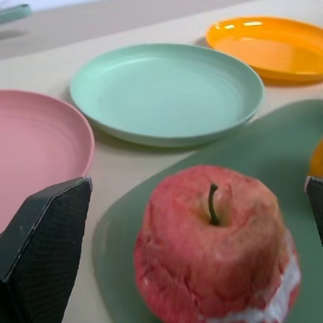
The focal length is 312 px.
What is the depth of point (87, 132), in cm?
25.0
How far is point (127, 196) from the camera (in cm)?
21.6
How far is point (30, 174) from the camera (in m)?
0.230
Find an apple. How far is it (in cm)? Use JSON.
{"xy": [214, 255], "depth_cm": 11.2}
